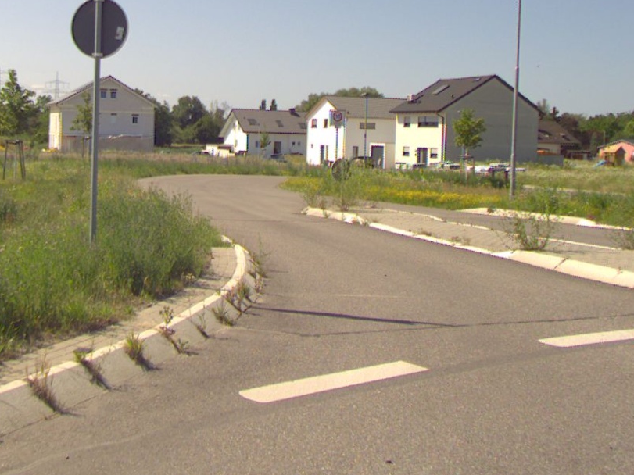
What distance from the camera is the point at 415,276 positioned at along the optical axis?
32.1 ft

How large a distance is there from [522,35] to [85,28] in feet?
61.3

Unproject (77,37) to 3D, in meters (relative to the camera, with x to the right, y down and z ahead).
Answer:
(-2.41, -1.94, 7.49)

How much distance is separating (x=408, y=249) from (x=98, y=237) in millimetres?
5900

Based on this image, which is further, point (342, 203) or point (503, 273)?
point (342, 203)

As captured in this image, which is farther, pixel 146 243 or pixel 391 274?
pixel 391 274

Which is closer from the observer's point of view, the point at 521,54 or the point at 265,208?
the point at 265,208

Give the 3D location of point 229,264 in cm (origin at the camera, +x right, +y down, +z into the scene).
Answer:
(-99, 30, 885)

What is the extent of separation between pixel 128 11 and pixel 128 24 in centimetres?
14

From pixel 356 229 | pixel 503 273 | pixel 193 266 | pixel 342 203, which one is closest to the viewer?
pixel 193 266

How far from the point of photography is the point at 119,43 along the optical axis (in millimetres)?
7466

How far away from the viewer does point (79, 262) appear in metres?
6.71

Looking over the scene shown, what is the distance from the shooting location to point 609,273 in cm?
1067

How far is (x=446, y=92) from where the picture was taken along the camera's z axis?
3009 inches

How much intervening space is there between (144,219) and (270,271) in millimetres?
1897

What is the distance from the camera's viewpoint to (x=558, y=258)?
11655 millimetres

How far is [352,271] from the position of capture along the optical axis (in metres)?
9.84

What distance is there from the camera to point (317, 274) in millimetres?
9329

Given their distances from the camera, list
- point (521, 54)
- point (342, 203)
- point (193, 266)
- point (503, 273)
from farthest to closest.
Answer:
point (521, 54), point (342, 203), point (503, 273), point (193, 266)

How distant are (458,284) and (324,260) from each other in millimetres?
1960

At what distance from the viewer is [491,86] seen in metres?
75.1

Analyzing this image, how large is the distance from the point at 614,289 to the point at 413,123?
6984cm

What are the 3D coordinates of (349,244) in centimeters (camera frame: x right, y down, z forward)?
(46, 10, 1261)
